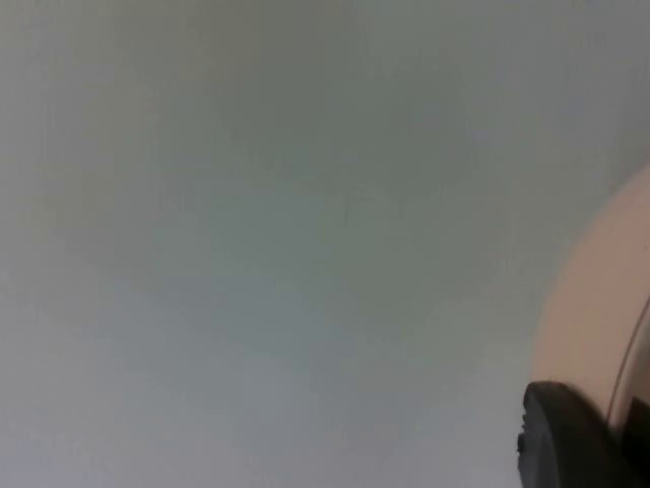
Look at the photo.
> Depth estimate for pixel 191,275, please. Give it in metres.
Approx. 0.252 metres
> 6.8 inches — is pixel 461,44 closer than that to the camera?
No
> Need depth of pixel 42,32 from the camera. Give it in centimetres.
Approx. 24.4 centimetres
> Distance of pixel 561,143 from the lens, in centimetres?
Approx. 24.5 centimetres
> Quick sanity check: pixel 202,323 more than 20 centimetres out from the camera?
Yes
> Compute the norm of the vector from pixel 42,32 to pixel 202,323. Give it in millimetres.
Approx. 130 millimetres
